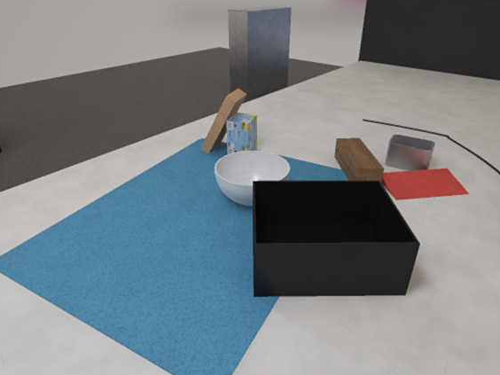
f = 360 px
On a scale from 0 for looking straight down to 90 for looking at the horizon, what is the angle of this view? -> 59°
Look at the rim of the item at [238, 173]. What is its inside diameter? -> 12.9 cm
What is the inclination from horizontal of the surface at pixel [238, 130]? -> 90°
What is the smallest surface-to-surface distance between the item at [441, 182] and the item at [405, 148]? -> 1.0 cm
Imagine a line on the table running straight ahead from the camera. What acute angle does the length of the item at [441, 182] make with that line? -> 82°
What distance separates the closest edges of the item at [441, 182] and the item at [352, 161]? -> 1.0 cm
